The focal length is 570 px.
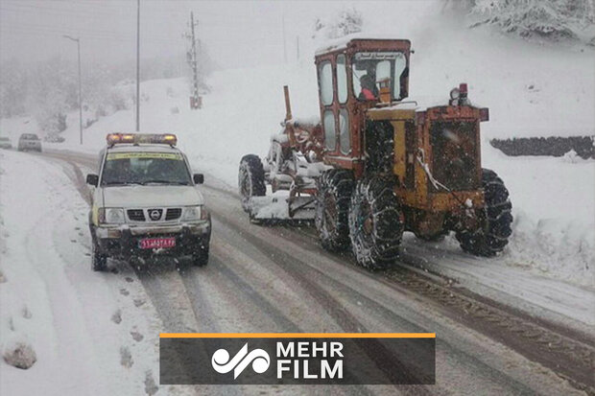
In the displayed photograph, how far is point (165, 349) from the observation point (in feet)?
17.3

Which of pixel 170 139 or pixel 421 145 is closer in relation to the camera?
pixel 421 145

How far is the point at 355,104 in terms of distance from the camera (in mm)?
9000

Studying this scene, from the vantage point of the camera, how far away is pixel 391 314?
20.3 feet

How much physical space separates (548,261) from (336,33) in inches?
1283

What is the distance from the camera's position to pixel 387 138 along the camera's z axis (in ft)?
28.9

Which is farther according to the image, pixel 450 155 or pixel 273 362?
pixel 450 155

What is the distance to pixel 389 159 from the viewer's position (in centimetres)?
873

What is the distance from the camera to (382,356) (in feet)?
17.1

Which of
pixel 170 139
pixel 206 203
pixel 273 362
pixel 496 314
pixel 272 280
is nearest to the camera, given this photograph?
pixel 273 362

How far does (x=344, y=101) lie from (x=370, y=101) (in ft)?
1.54

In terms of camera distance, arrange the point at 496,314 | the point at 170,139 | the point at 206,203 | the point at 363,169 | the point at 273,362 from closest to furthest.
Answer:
the point at 273,362
the point at 496,314
the point at 363,169
the point at 170,139
the point at 206,203

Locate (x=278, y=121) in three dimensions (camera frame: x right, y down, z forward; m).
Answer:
(-1.12, -4.61, 34.19)

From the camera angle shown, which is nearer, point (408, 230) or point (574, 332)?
point (574, 332)

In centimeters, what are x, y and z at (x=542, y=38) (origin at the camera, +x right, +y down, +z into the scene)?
(1131, -735, 2628)

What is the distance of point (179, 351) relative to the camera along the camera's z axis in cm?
527

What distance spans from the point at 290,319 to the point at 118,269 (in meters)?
3.20

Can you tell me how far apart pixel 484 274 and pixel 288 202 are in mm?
4503

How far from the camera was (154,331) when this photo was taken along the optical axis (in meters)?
5.70

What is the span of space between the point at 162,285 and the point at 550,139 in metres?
14.8

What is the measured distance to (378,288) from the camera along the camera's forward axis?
7180 millimetres

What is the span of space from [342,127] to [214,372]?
5471 mm

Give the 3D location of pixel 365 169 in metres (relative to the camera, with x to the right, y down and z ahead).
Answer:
(1.08, -0.46, 9.07)
